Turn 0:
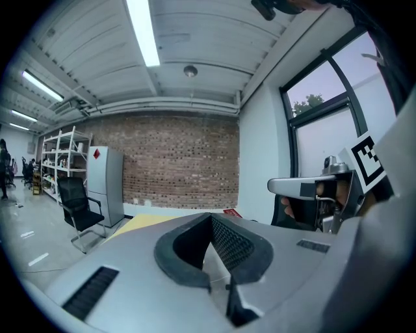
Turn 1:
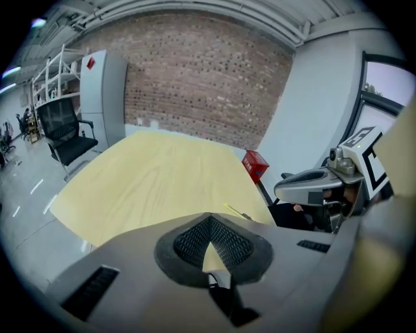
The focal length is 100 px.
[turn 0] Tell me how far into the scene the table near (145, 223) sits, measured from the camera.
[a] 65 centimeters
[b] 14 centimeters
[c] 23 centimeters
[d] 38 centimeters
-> [a]
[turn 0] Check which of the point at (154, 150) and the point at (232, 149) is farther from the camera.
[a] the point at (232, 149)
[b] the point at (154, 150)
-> [a]
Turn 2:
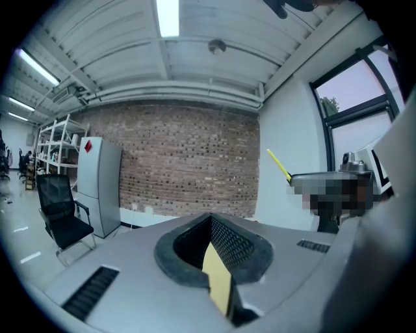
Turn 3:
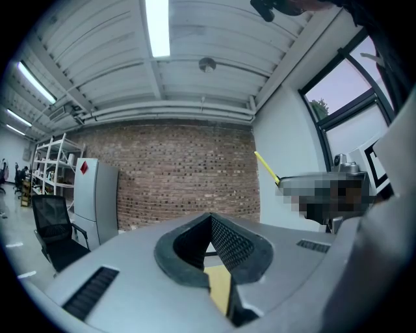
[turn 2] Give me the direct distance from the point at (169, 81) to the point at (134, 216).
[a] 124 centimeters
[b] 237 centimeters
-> [b]
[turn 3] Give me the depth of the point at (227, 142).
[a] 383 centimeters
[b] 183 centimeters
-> [b]
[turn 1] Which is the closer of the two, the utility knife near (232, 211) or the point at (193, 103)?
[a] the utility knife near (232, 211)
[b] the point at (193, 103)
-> [a]
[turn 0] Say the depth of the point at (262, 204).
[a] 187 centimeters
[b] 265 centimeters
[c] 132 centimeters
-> [c]
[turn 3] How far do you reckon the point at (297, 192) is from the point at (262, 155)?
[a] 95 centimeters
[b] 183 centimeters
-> [b]
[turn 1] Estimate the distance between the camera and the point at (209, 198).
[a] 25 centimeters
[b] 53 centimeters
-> [a]
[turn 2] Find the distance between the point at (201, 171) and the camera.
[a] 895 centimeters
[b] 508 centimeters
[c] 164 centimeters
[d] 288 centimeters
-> [c]
